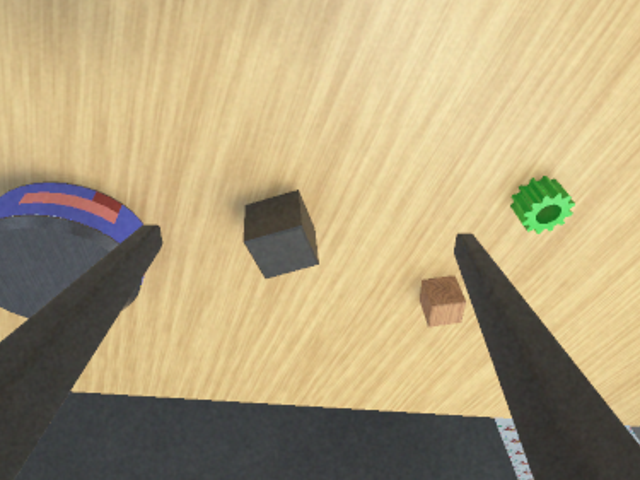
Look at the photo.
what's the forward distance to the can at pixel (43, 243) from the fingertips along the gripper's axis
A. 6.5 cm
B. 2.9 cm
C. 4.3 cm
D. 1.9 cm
A. 6.5 cm
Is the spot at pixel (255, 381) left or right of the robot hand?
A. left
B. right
A. left
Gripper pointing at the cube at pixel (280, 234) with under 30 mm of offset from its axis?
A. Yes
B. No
B. No
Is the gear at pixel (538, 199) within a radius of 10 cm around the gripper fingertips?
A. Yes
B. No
B. No
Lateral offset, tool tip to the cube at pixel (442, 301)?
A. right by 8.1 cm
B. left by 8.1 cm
A. right by 8.1 cm
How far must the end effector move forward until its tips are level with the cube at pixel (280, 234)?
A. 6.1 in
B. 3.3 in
B. 3.3 in
